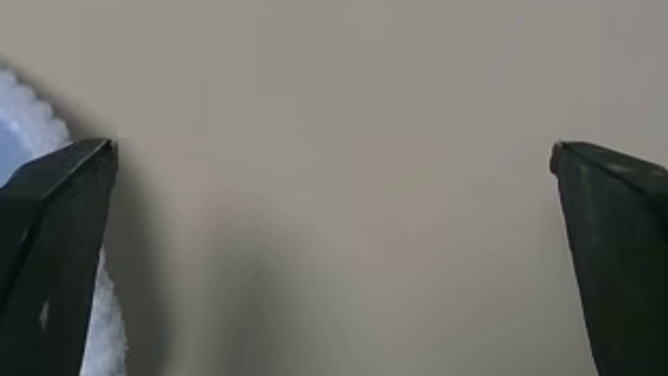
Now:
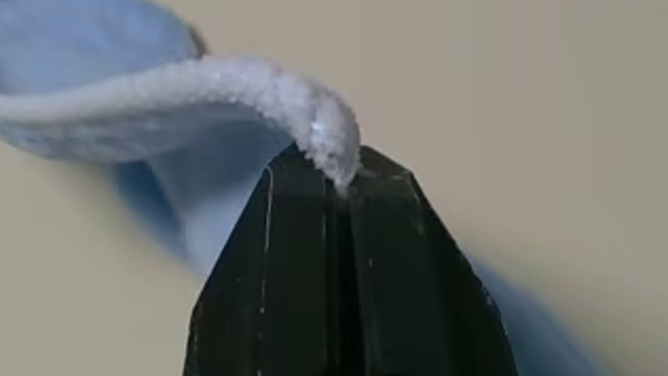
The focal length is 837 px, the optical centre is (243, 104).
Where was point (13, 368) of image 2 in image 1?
out of view
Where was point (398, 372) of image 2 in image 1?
on the gripper
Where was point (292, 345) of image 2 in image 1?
on the gripper
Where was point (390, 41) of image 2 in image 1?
out of view
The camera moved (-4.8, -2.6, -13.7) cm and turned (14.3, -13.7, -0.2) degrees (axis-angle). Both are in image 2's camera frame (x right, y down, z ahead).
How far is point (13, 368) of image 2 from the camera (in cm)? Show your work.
Match in image 1: out of view, so can't triangulate
Estimated depth ≈ 33.1 cm
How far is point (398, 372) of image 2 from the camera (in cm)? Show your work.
Match in image 1: it moves with the camera, so can't triangulate
Estimated depth ≈ 8.2 cm
